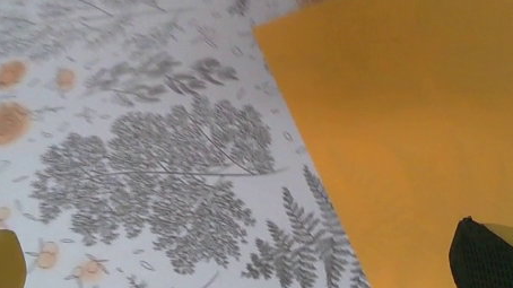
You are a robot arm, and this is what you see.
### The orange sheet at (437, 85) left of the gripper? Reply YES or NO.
NO

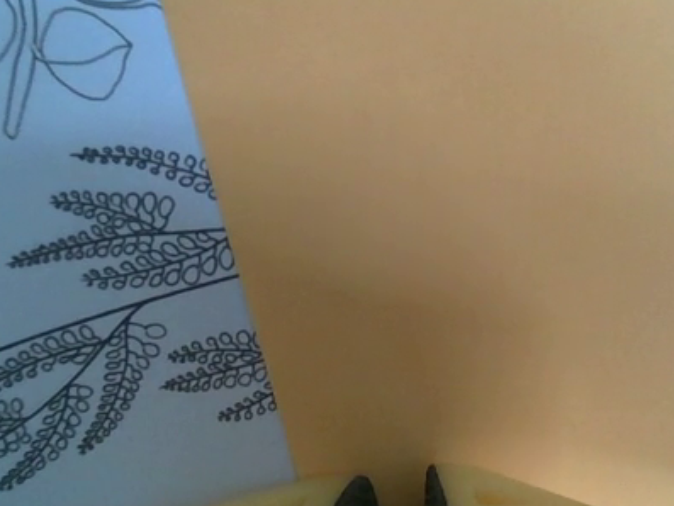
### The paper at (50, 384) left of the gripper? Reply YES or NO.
YES

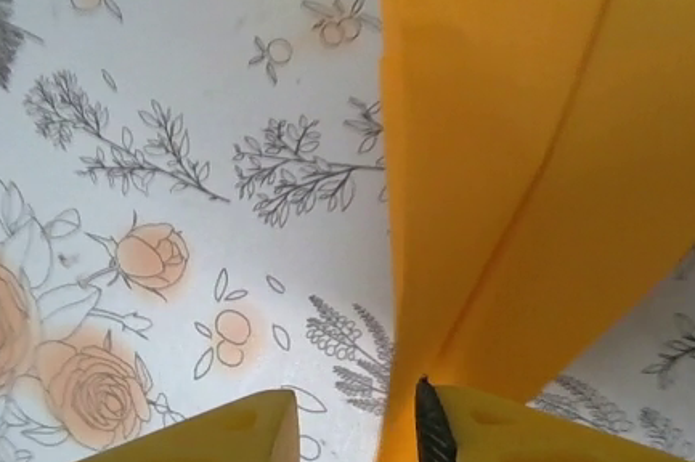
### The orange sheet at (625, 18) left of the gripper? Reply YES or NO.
NO

